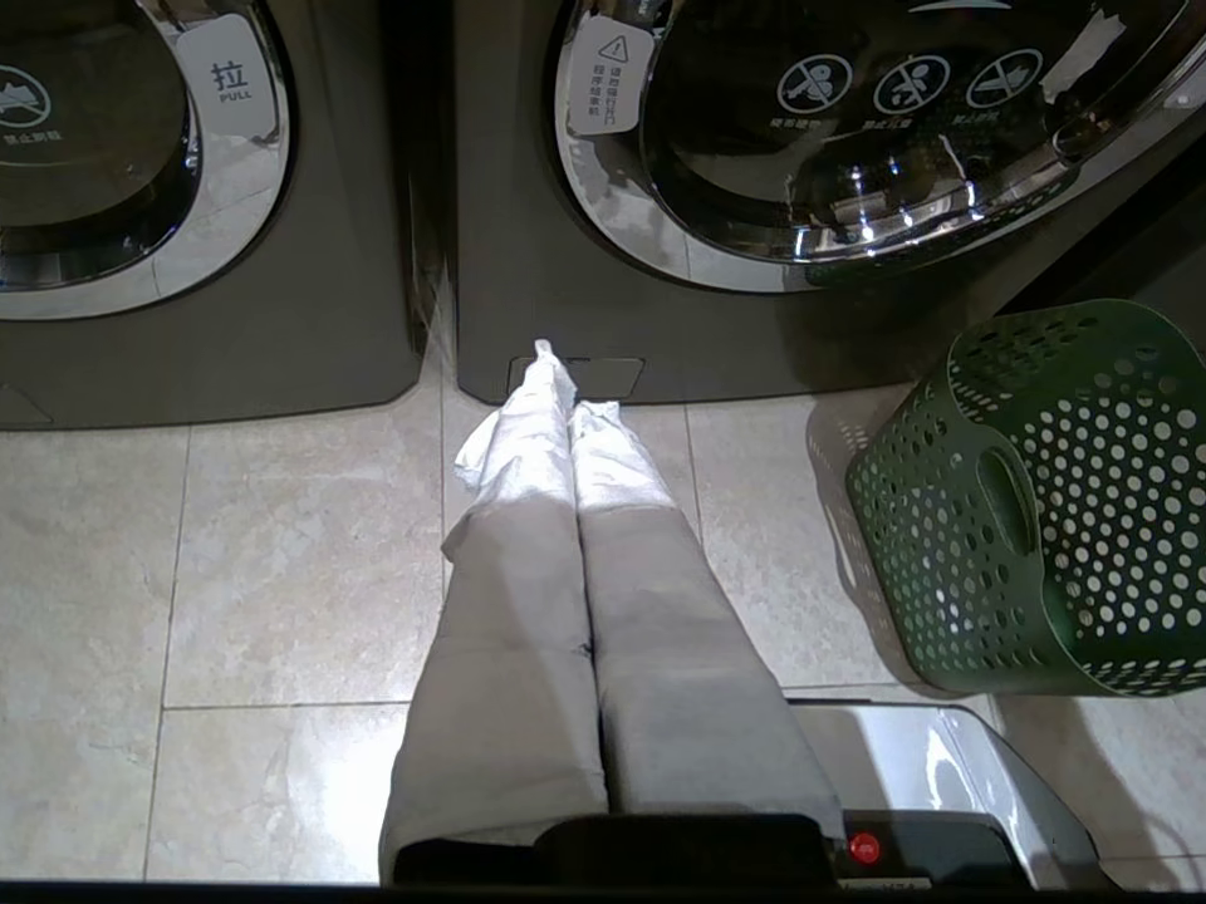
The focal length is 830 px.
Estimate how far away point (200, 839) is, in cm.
94.0
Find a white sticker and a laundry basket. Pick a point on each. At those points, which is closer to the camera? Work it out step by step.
White sticker: pixel (609, 52), depth ~ 57.3 cm
Laundry basket: pixel (1078, 544), depth ~ 100.0 cm
Depths: 57.3 < 100.0
Closer: white sticker
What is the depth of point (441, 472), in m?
1.100
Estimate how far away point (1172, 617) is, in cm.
88.6
